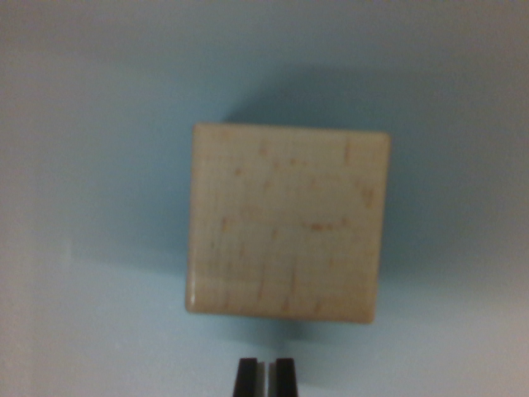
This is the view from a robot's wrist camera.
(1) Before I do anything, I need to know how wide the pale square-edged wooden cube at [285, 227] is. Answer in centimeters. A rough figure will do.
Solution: My estimate is 4 centimeters.
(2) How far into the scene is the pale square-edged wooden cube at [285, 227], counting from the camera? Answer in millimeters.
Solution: Depth: 115 millimeters.
